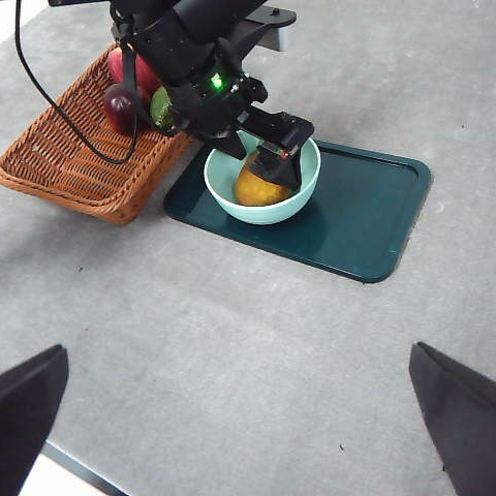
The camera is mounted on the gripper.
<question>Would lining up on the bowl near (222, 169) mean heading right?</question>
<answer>no</answer>
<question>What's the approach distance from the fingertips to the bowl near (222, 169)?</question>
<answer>38.3 centimetres</answer>
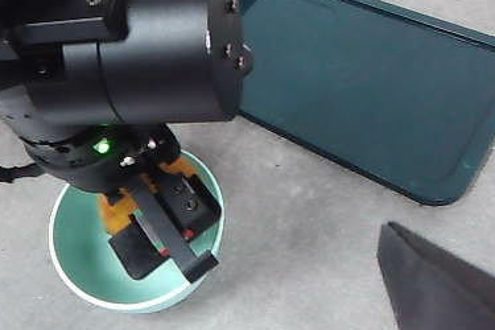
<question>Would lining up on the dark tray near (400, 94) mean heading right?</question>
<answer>yes</answer>
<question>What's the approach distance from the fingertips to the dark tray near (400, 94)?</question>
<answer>33.6 centimetres</answer>
